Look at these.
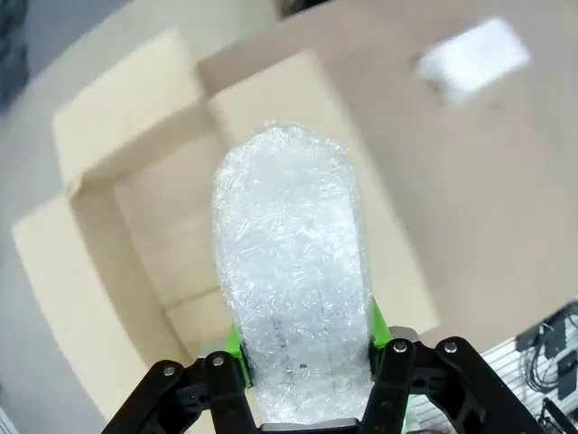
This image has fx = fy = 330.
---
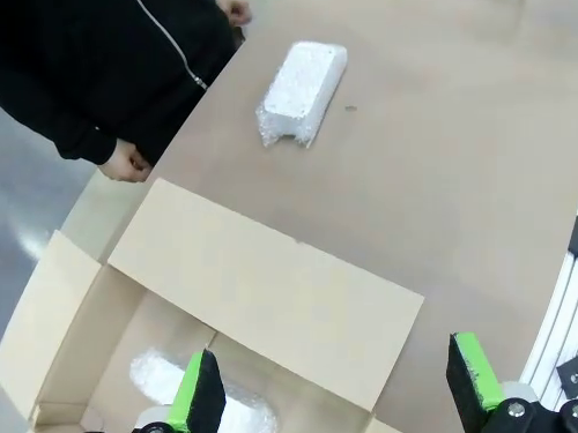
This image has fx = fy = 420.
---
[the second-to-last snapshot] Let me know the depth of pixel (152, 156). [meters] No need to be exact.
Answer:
0.43 m
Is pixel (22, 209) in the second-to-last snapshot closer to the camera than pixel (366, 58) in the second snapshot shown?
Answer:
No
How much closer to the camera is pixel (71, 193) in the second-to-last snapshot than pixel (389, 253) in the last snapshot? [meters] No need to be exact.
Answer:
0.14 m
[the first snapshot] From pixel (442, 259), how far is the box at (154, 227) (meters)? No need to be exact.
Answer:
0.43 m
